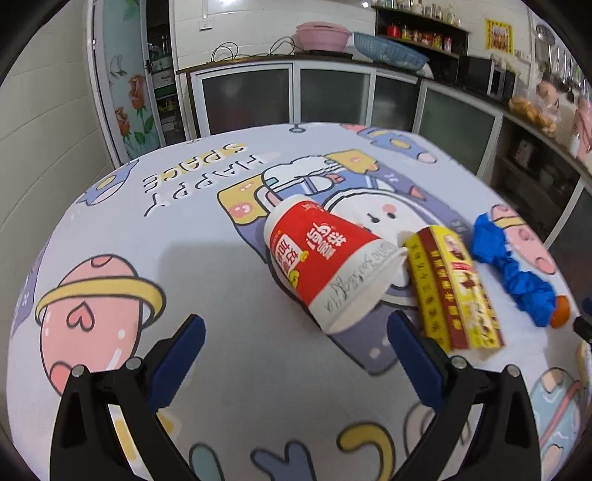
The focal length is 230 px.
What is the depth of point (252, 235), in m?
0.210
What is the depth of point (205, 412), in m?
0.106
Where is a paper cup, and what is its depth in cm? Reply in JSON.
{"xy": [340, 268], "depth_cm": 12.4}
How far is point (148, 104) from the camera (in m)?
1.444
